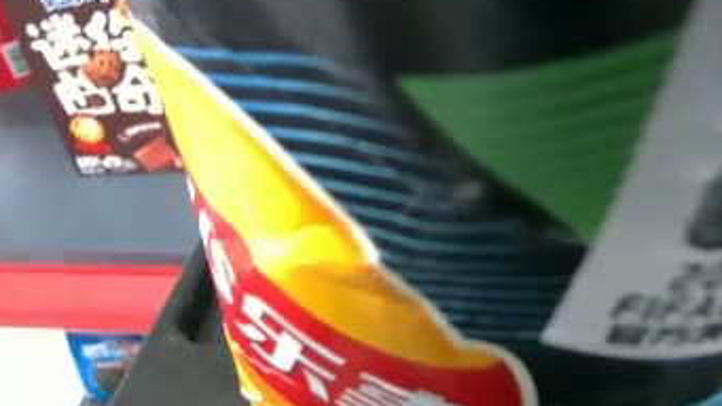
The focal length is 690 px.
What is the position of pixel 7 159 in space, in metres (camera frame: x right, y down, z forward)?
(-0.234, -0.029, 0.464)

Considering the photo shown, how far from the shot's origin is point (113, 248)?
0.40 metres

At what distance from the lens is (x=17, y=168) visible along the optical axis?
1.494 ft

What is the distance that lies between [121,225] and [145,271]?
0.131ft

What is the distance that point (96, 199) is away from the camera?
0.43 meters

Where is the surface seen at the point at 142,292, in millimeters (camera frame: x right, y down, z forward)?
(-120, 49, 390)

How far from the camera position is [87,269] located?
15.35 inches

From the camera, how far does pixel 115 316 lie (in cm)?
39.8

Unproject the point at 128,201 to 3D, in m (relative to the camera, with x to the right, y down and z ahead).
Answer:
(-0.141, -0.001, 0.425)

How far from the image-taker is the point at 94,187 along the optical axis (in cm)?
43.9

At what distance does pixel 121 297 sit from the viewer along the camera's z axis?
1.287ft

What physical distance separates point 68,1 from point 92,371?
0.47 m

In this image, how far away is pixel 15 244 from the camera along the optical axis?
40.0 centimetres

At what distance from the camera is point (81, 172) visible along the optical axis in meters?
0.45
